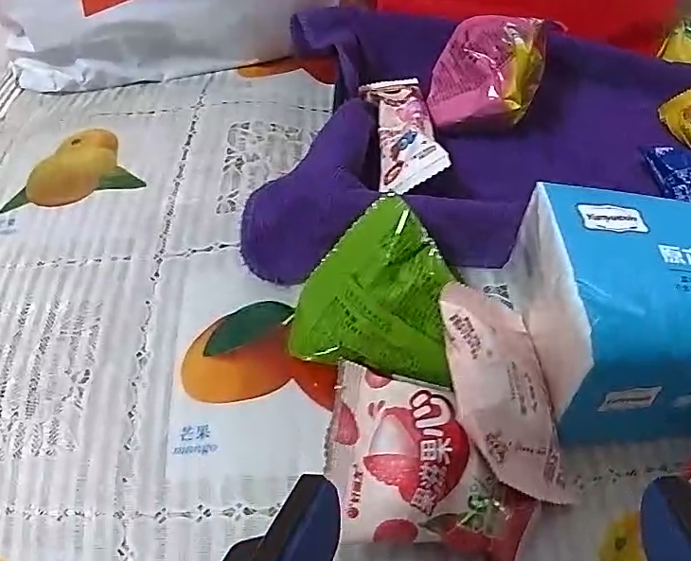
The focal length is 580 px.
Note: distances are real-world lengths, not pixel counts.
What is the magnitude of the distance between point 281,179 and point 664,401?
0.577 feet

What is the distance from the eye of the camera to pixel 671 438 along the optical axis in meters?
0.202

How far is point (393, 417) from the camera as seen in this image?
19.1cm

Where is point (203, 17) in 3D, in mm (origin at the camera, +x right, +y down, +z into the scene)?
(-96, -162, 332)

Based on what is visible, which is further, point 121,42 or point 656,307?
point 121,42

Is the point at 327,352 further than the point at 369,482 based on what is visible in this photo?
Yes

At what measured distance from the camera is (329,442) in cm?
18.7

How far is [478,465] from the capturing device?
0.176m

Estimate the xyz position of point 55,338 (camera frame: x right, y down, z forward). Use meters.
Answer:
(-0.126, 0.021, 0.228)

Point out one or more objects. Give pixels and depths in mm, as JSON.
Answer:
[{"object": "strawberry-print packet", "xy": [412, 464], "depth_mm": 178}, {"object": "purple cloth", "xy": [567, 155], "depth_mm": 326}, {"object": "pale pink packet", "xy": [502, 379], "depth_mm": 177}, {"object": "fruit-print bed cover", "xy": [53, 359], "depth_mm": 220}, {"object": "green packet", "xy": [378, 285], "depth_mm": 198}]

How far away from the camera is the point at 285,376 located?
0.720ft

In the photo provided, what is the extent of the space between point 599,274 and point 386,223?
0.074 metres

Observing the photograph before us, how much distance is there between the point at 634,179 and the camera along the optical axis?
0.316 m

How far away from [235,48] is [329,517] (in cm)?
33.1

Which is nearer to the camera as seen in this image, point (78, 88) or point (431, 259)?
point (431, 259)

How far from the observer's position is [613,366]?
16.7 centimetres

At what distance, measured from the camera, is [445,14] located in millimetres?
376

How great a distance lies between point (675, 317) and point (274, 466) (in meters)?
0.147
